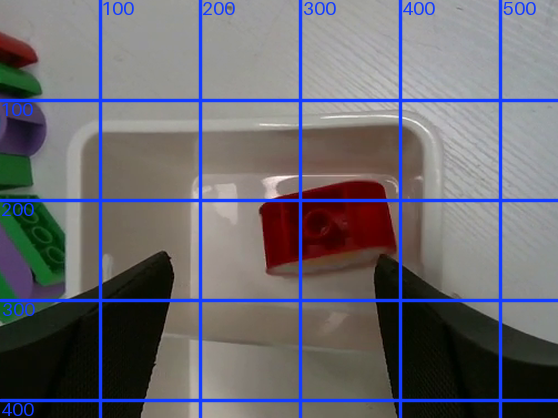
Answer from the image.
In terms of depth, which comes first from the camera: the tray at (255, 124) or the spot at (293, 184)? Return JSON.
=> {"value": "tray at (255, 124)"}
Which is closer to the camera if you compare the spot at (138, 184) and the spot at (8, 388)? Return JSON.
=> {"value": "spot at (8, 388)"}
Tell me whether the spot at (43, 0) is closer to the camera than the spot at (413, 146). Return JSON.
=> {"value": false}
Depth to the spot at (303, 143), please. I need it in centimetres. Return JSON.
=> {"value_cm": 17.3}
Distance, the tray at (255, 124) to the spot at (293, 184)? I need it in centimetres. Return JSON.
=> {"value_cm": 9.2}
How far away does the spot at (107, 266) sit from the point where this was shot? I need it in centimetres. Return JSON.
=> {"value_cm": 19.1}
